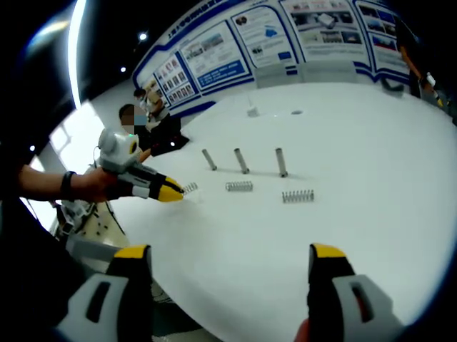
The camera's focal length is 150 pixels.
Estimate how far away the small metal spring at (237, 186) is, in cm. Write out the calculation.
Actual span ≈ 5.4 cm
Endpoints: (226, 186), (253, 186)
Span in the image = 253 − 226 = 27 px
Distance from the camera = focal length × actual span / span in the image = 150 × 5.4 / 27 = 30.0 cm
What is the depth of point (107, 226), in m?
1.827
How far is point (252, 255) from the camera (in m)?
0.182
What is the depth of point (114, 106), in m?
2.959
